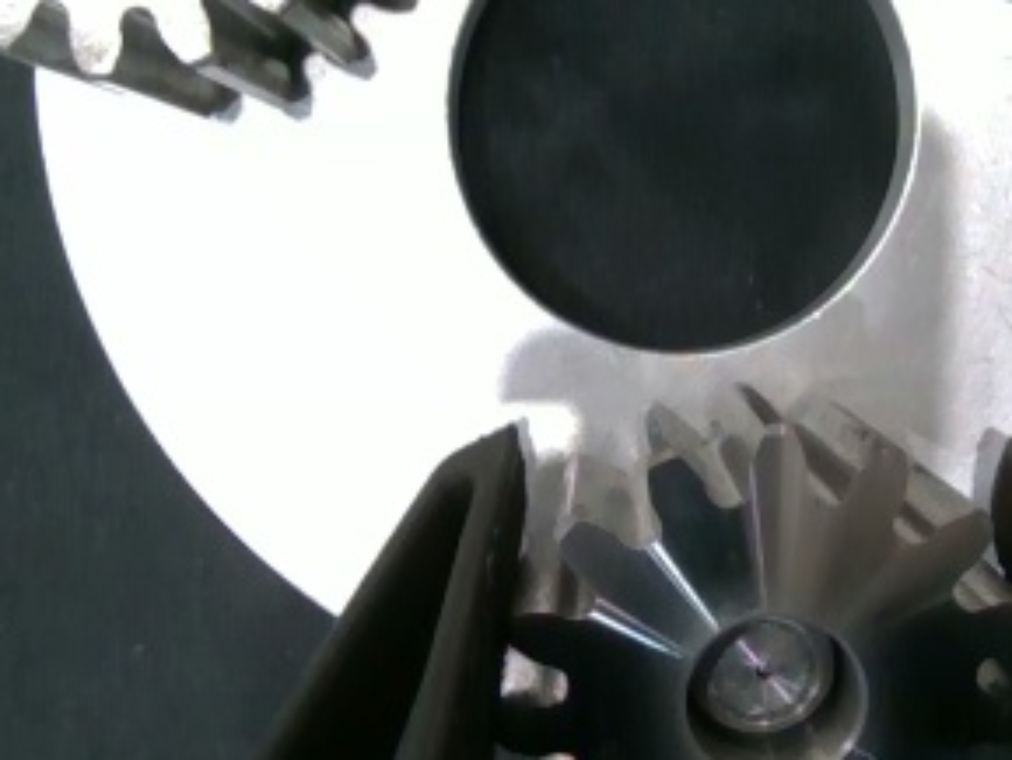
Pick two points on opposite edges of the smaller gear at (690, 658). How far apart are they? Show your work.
Real size ≈ 4.7 cm
Edge pixels: (515, 630), (1006, 709)
Size in pixels = √((1006 - 515)² + (709 - 630)²) = 497 px
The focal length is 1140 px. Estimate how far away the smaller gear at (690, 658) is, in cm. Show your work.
Distance from the camera = focal length · real size / size in pixels = 1140 · 4.7 / 497 = 10.8 cm
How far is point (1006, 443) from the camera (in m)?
0.126
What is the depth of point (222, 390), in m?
0.129
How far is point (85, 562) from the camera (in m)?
0.138
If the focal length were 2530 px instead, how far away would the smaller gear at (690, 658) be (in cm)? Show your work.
Distance from the camera = focal length · real size / size in pixels = 2530 · 4.7 / 497 = 23.9 cm
